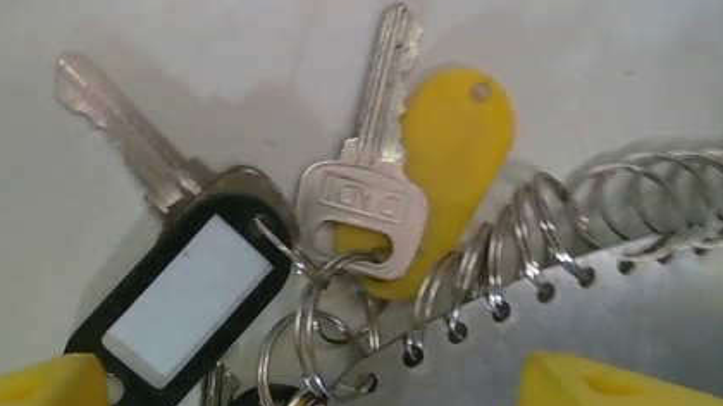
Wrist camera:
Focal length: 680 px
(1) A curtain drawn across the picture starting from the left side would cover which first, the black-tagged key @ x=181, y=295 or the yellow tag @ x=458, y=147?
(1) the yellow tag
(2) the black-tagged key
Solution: 2
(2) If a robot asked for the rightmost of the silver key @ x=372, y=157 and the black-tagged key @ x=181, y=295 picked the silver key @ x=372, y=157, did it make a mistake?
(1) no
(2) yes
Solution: 1
